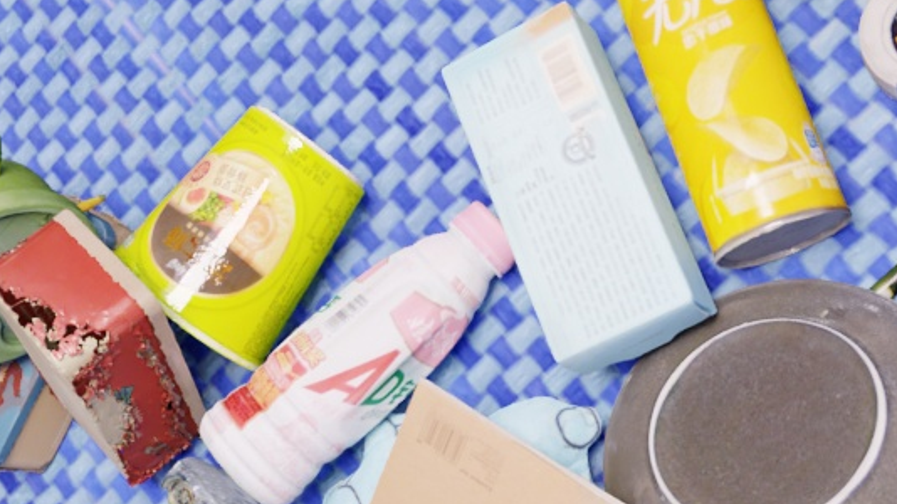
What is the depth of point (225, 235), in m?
0.81
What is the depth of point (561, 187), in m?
0.75
